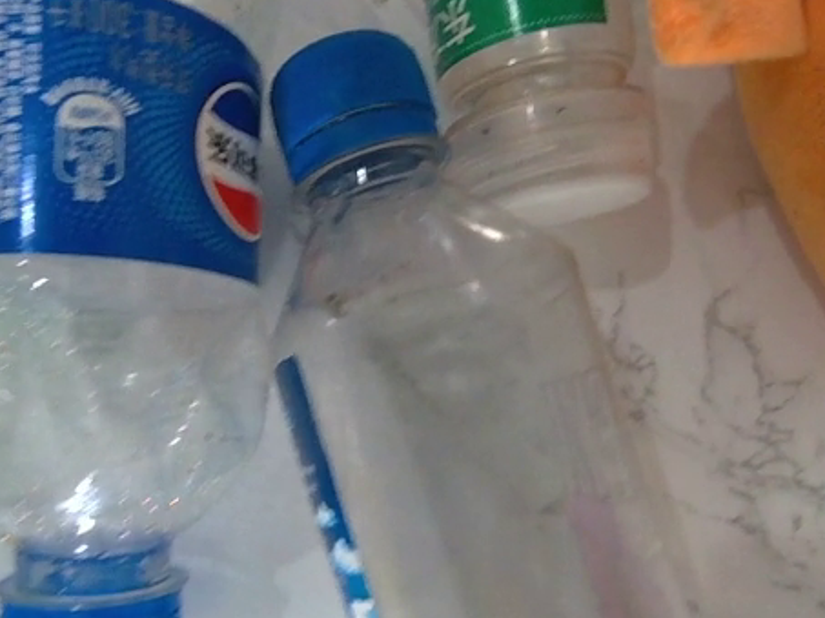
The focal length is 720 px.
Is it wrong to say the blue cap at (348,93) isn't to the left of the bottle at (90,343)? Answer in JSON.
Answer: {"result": "no"}
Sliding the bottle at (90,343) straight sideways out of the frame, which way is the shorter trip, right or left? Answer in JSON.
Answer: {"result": "left"}
